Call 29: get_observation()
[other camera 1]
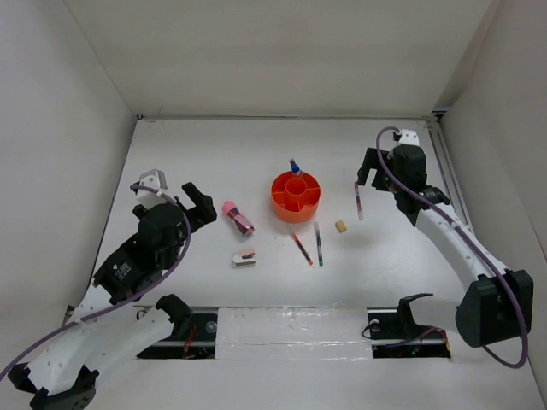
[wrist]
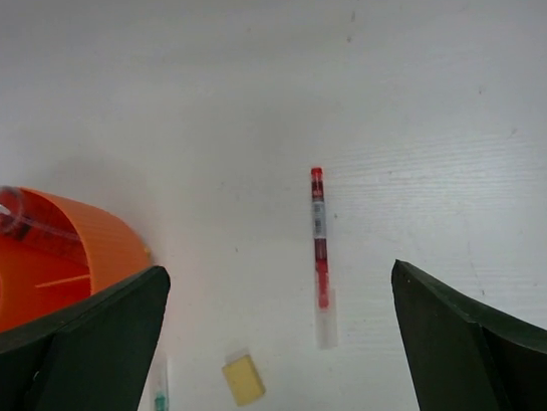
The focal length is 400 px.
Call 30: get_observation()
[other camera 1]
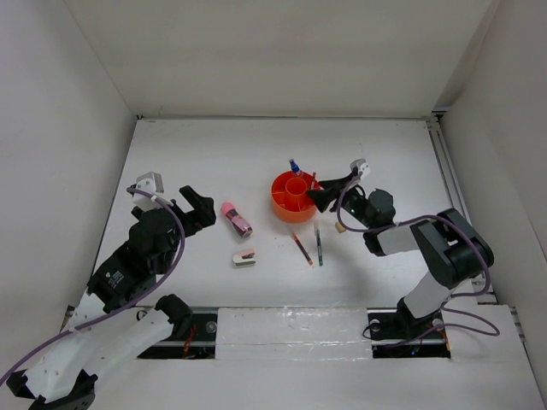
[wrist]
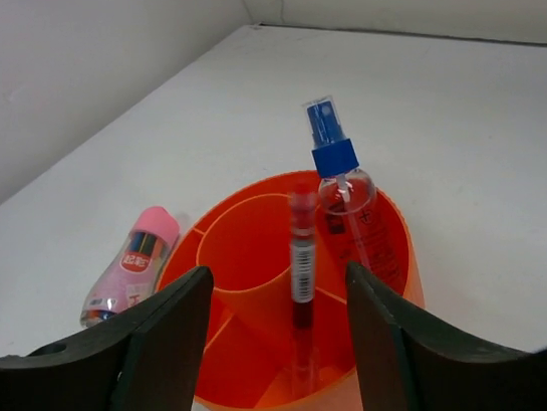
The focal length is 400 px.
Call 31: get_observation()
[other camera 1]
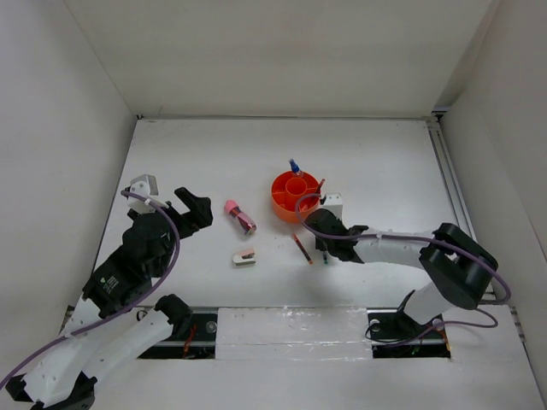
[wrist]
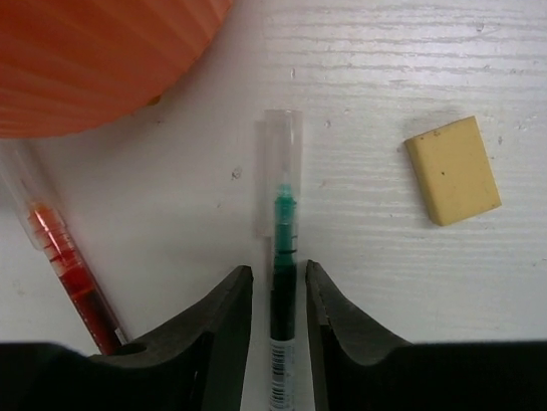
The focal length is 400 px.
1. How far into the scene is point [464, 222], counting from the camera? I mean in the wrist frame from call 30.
The distance from the camera to point [464, 222] is 28.5 cm.
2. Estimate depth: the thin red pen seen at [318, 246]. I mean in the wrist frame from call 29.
The thin red pen seen at [318, 246] has a depth from the camera of 30.9 cm.
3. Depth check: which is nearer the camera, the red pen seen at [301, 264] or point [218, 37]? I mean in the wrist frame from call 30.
In the depth comparison of the red pen seen at [301, 264] and point [218, 37], the closer one is the red pen seen at [301, 264].
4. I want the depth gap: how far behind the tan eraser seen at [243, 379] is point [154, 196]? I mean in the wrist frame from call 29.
Subtracting the depth of the tan eraser seen at [243, 379] from that of point [154, 196] gives 5.2 cm.
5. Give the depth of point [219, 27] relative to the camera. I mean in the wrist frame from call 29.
Judging by eye, point [219, 27] is 37.0 cm from the camera.
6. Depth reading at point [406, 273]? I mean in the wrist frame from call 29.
From where the picture was taken, point [406, 273] is about 12.8 cm away.
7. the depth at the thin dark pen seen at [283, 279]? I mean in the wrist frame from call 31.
From the lens, the thin dark pen seen at [283, 279] is about 14.4 cm away.
